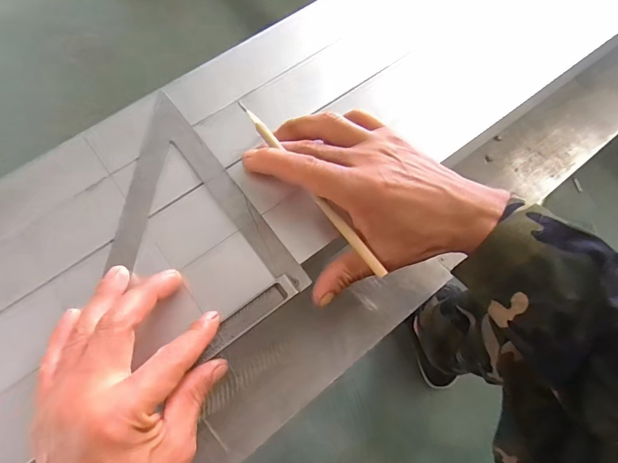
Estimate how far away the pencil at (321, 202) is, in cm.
29.8
